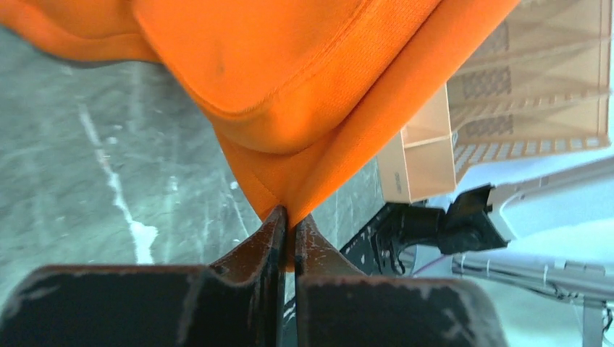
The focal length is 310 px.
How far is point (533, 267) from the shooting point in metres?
0.675

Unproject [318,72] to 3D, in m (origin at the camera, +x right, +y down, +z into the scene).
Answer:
(0.004, -0.030, 0.092)

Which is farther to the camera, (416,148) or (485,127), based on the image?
(485,127)

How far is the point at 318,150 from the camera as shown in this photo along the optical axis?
115 mm

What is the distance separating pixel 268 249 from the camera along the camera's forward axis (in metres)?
0.092

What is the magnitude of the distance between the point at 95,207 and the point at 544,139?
678 millimetres

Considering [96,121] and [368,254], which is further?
[368,254]

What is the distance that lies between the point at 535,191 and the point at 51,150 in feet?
1.544

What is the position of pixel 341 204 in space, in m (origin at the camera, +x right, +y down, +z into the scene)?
(0.043, 0.036, 0.382)

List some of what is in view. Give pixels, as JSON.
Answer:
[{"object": "fabric", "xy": [289, 80]}]

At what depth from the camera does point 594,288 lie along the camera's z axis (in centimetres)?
62.0

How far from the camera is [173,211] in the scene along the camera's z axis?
8.60 inches

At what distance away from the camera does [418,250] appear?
56.8cm

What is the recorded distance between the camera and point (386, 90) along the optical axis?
0.310 feet

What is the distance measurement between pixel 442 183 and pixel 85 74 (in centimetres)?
43.3

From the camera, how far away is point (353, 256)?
0.403m

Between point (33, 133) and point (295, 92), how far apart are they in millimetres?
153

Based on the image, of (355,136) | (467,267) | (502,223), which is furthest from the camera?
(467,267)
